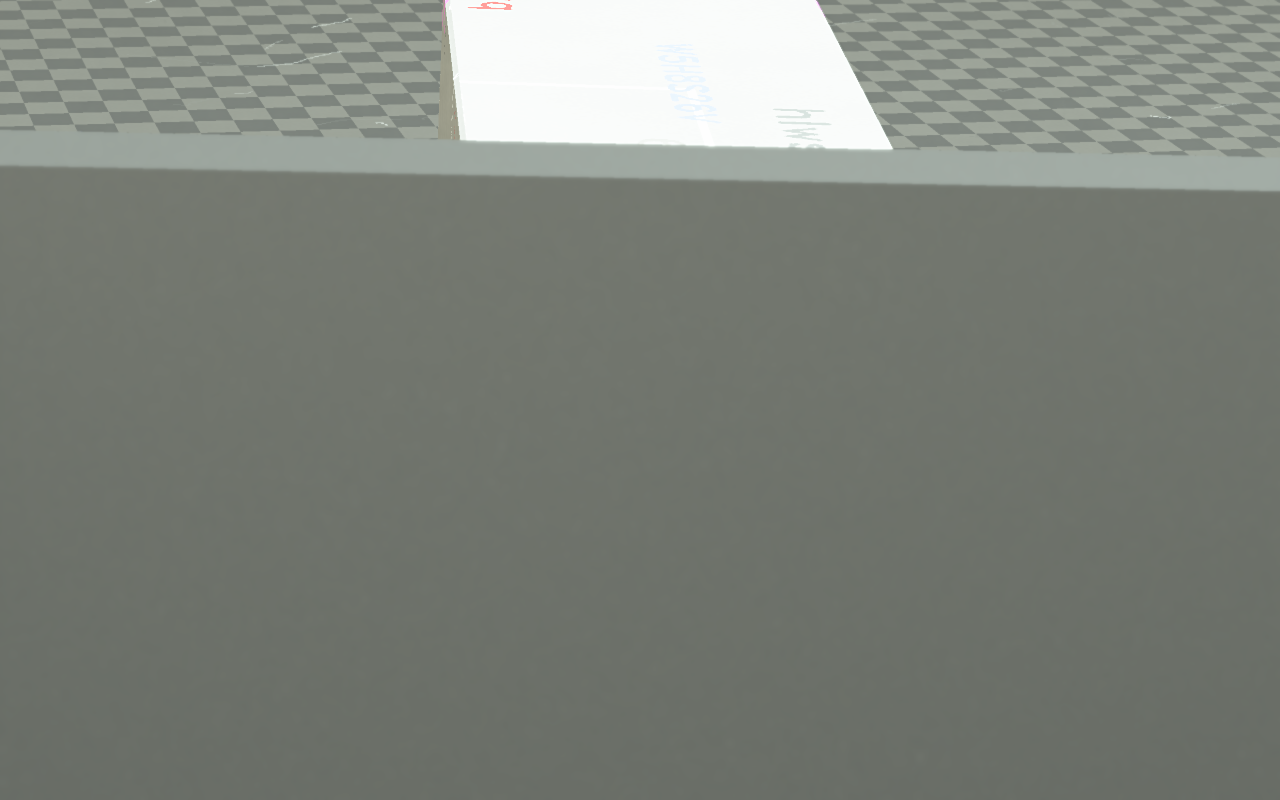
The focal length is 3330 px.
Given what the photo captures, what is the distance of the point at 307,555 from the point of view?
320mm

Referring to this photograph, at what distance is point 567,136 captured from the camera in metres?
0.496

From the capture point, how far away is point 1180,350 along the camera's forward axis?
1.059 feet

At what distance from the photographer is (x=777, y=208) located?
1.025 ft

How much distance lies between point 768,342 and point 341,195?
4.3 centimetres

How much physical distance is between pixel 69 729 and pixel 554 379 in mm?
59

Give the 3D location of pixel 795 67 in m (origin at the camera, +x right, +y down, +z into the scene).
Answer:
(0.025, -0.054, 0.540)

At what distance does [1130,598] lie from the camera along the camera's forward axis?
332 mm

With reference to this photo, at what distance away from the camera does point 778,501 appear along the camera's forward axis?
1.061 ft

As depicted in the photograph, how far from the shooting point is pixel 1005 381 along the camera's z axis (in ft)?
1.055

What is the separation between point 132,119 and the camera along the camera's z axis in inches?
28.66

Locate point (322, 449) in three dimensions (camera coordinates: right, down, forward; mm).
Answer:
(-30, 5, 316)

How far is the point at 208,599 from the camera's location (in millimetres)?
320

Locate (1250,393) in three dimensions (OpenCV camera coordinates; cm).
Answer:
(6.0, -0.1, 32.5)

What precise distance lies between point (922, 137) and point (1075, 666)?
426mm

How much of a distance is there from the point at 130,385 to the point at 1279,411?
0.111 meters

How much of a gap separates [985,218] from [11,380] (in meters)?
0.093
